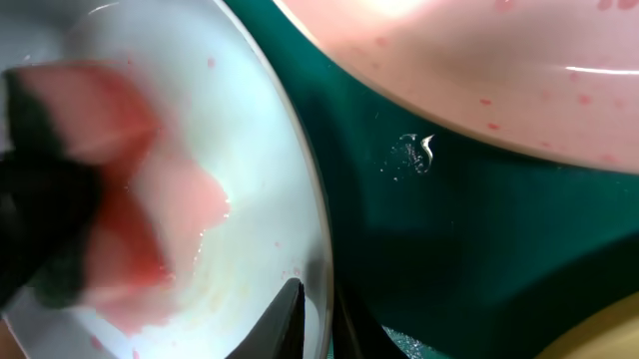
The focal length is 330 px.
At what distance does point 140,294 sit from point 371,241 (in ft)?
0.342

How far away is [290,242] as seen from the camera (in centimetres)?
10.1

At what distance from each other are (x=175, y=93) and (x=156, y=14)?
0.086ft

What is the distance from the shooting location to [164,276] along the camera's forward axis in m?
0.130

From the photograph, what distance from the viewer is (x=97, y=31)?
0.121 metres

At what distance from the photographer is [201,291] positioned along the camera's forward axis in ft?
0.405

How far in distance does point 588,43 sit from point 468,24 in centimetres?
2.3

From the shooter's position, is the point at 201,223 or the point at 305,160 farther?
the point at 201,223

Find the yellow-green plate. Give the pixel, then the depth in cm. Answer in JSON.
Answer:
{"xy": [611, 342], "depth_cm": 7.2}

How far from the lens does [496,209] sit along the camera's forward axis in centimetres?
8.0

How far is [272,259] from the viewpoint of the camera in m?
0.105

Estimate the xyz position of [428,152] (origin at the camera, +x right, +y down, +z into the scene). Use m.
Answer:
(0.030, -0.007, 0.086)

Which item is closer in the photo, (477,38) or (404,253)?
(477,38)

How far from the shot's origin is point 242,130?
0.334 feet

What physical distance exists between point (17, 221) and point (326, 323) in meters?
0.107

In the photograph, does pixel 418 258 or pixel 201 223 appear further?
pixel 201 223

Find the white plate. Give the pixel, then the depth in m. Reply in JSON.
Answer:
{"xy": [479, 70], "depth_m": 0.073}

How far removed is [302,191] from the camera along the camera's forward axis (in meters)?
0.096

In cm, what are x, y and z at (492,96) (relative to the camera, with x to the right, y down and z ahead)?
(4.0, -1.9, 7.3)
